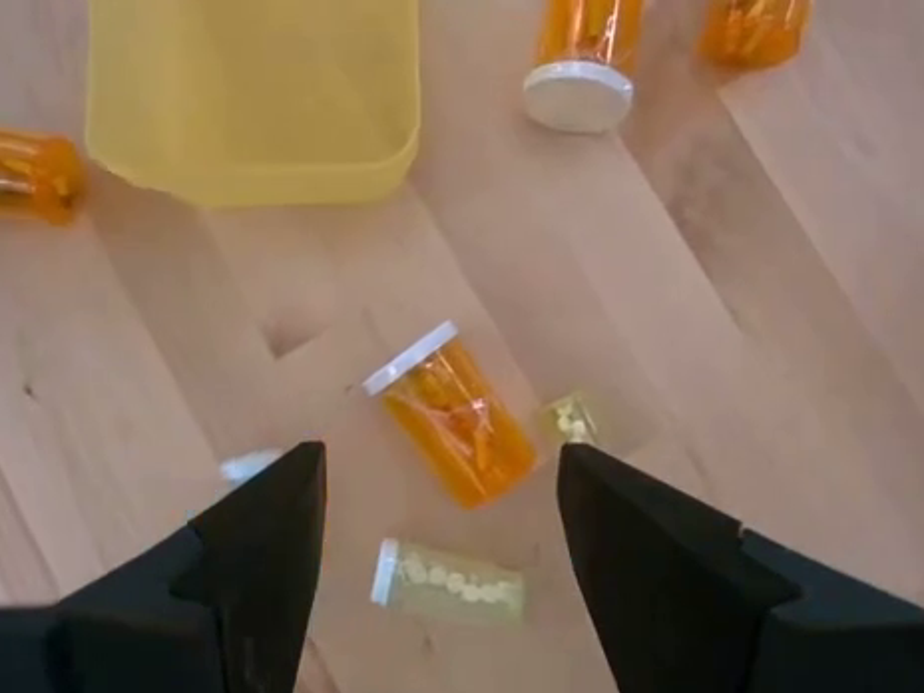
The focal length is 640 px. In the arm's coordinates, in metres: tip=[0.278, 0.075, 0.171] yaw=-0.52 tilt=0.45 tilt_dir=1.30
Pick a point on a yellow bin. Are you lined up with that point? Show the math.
Yellow bin: at (255, 108)
Going straight down, the gripper lands at: (463, 432)
Error right in the image ≈ -0.098 m
Error up in the image ≈ 0.150 m
Image right, in the arm's axes = (cos(yaw), sin(yaw)) = (cos(-0.52), sin(-0.52)) = (0.868, -0.497)
Image up, in the arm's axes = (-sin(yaw), cos(yaw)) = (0.497, 0.868)
Move = error right × image right + error up × image up = -0.098 × (0.868, -0.497) + 0.150 × (0.497, 0.868) = (-0.011, 0.179) m
New position = tip + move = (0.278, 0.075) + (-0.011, 0.179) = (0.267, 0.254) m
Distance to move = √((-0.011)² + 0.179²) = 0.179 m
Lined up (within 0.02 m)? 0.179 ≥ 0.02, so no
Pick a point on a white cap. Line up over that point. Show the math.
White cap: at (578, 92)
Going straight down, the gripper lands at: (463, 432)
Error right in the image ≈ 0.048 m
Error up in the image ≈ 0.140 m
Image right, in the arm's axes = (cos(yaw), sin(yaw)) = (cos(-0.52), sin(-0.52)) = (0.868, -0.497)
Image up, in the arm's axes = (-sin(yaw), cos(yaw)) = (0.497, 0.868)
Move = error right × image right + error up × image up = 0.048 × (0.868, -0.497) + 0.140 × (0.497, 0.868) = (0.111, 0.098) m
New position = tip + move = (0.278, 0.075) + (0.111, 0.098) = (0.389, 0.173) m
Distance to move = √(0.111² + 0.098²) = 0.148 m
Lined up to begin with (within 0.02 m)? 0.148 ≥ 0.02, so no
